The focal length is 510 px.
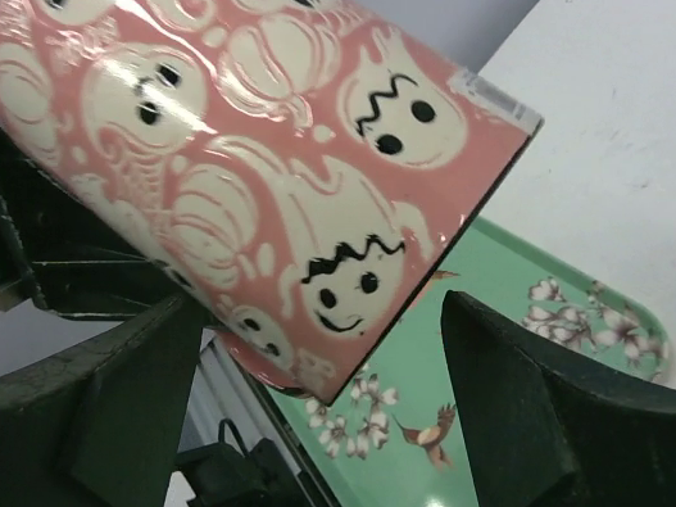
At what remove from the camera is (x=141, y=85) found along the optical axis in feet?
0.33

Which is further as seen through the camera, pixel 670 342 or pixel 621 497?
pixel 670 342

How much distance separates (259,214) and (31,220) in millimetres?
126

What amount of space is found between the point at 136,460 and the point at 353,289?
54 mm

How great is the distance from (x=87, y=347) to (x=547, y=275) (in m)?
0.47

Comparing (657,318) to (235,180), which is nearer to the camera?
(235,180)

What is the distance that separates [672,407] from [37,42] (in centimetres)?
13.3

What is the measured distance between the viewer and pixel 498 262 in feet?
1.72

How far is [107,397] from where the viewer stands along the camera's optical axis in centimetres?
8.6

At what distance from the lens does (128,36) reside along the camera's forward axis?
0.336 feet

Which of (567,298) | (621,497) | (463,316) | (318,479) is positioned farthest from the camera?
(318,479)

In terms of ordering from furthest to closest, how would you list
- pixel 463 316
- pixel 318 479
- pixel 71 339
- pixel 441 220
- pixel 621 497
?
1. pixel 71 339
2. pixel 318 479
3. pixel 463 316
4. pixel 441 220
5. pixel 621 497

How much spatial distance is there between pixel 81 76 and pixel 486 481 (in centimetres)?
12.4

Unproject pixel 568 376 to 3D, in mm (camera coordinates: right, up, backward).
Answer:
(38, -20, -83)

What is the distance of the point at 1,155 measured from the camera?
0.555 feet

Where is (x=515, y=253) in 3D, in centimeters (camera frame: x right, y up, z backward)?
(18.1, 0.0, -51.9)

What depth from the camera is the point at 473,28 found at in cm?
71.1

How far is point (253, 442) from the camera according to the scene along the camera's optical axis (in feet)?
1.94

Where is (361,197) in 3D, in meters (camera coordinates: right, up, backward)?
(0.004, 0.011, -0.095)

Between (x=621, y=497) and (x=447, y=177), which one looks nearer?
(x=621, y=497)

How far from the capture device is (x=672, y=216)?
1.483 feet

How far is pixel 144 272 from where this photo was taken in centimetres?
18.9
